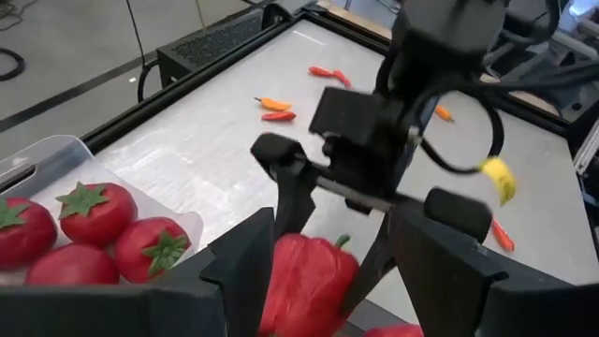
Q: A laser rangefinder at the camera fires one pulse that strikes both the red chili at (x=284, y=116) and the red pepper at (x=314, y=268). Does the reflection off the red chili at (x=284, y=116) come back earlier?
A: No.
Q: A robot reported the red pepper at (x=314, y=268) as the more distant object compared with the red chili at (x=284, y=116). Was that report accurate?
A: No.
